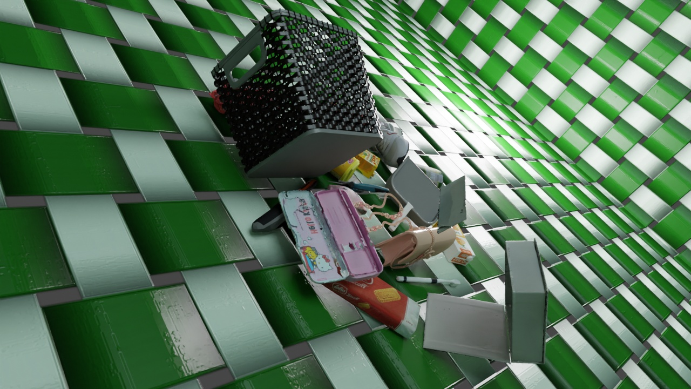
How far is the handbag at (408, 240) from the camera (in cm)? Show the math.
Edge pixels: (382, 263), (455, 230)
Physical size across the view ≈ 17.0 cm
Size in pixels = √((455 − 382)² + (263 − 230)²) = 80 px
Focal length ≈ 500 px
Depth = focal length × physical size / size in pixels = 500 × 17.0 / 80 = 106.2 cm
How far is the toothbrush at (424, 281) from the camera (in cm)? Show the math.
Edge pixels: (396, 278), (460, 283)
Physical size across the view ≈ 14.0 cm
Size in pixels = √((460 − 396)² + (283 − 278)²) = 64 px
Depth = focal length × physical size / size in pixels = 500 × 14.0 / 64 = 109.4 cm
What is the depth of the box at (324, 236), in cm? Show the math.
Edge pixels: (278, 194), (382, 270)
Physical size across the view ≈ 23.5 cm
Size in pixels = √((382 − 278)² + (270 − 194)²) = 129 px
Depth = focal length × physical size / size in pixels = 500 × 23.5 / 129 = 91.1 cm
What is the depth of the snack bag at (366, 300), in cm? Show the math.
Edge pixels: (327, 283), (411, 337)
Physical size across the view ≈ 18.4 cm
Size in pixels = √((411 − 327)² + (337 − 283)²) = 100 px
Depth = focal length × physical size / size in pixels = 500 × 18.4 / 100 = 92.0 cm
